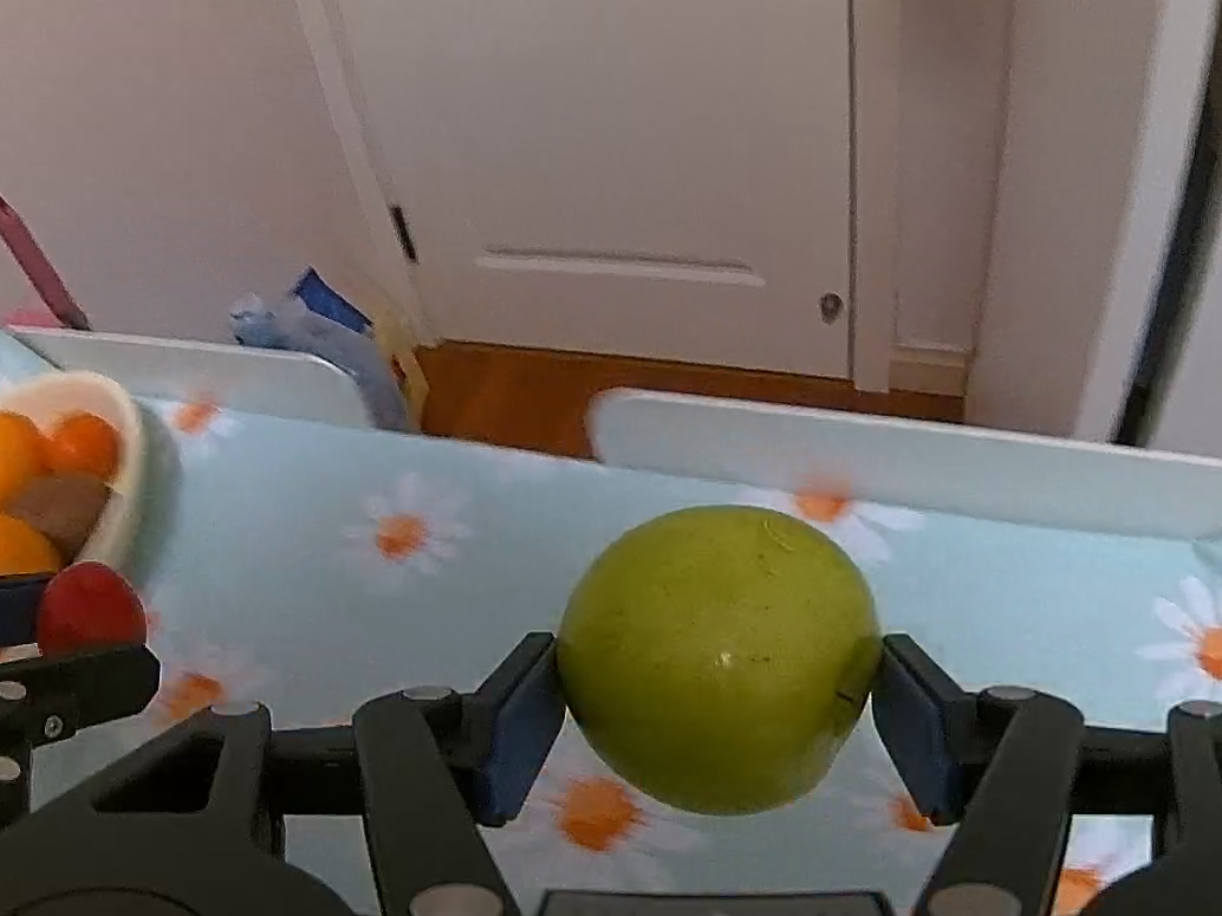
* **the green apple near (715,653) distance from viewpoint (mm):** 113
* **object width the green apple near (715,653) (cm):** 4.4
